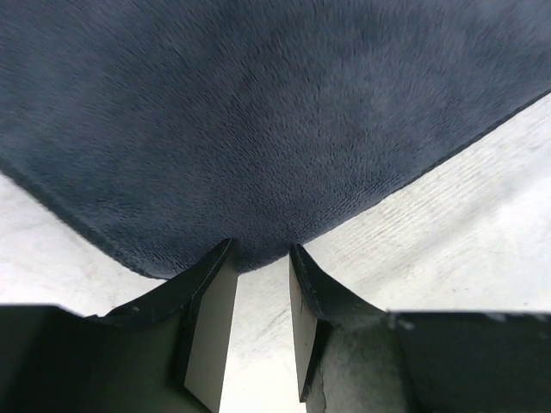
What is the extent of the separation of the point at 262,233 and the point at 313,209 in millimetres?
25

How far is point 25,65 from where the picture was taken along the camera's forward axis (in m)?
0.104

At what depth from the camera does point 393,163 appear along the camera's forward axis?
14.3 cm

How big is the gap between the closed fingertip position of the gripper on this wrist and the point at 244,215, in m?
0.017

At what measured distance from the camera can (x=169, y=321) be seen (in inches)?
2.48

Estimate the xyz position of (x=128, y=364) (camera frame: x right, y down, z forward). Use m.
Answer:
(-0.021, 0.022, 0.048)

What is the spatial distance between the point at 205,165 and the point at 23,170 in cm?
6.5

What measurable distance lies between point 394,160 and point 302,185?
1.59 inches

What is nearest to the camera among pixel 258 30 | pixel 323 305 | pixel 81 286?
pixel 323 305

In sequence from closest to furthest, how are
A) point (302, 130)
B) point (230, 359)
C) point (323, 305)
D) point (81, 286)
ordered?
point (323, 305), point (302, 130), point (81, 286), point (230, 359)

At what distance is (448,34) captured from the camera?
118 millimetres

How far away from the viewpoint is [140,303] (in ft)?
0.263

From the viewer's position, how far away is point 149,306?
3.05 inches

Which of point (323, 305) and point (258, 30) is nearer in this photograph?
point (323, 305)

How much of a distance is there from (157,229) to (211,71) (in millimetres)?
68

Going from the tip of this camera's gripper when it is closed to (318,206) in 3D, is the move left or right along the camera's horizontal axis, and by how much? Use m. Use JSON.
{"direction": "right", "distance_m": 0.024}

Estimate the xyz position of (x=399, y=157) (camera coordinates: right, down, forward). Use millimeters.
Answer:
(53, -22, 142)

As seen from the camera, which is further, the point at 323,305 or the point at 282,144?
the point at 282,144

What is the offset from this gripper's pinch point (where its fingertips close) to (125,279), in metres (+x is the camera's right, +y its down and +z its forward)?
(-0.066, 0.016, 0.011)

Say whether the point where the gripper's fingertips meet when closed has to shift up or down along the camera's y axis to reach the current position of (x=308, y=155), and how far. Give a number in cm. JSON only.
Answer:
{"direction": "up", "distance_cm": 3.9}

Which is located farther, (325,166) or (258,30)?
(325,166)

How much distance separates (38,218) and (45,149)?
0.034 meters

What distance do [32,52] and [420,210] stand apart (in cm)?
16.7

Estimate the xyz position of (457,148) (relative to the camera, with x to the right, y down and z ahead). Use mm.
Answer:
(80, -27, 147)

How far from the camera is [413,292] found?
0.661 ft

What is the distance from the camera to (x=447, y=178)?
15.8 centimetres

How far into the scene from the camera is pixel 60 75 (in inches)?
4.21
